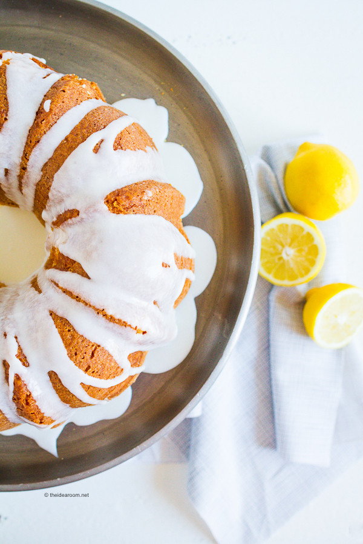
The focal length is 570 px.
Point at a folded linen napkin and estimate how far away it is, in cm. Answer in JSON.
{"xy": [290, 337], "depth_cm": 46.9}
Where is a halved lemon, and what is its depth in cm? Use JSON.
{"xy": [291, 249], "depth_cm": 45.2}
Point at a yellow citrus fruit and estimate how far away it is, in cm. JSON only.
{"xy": [320, 181], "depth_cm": 44.0}
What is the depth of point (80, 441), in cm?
44.4
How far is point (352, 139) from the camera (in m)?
0.504
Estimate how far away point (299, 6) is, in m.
0.506
